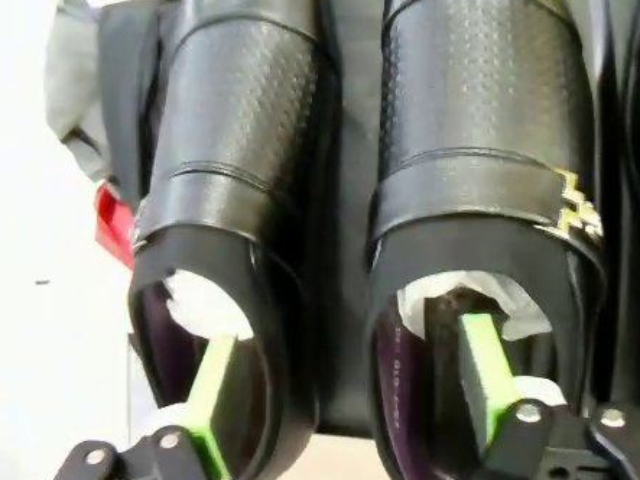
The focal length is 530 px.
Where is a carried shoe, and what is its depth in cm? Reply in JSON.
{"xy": [218, 236], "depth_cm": 17.8}
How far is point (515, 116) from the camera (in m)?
0.16
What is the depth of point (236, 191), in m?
0.19
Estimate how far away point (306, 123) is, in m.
0.21
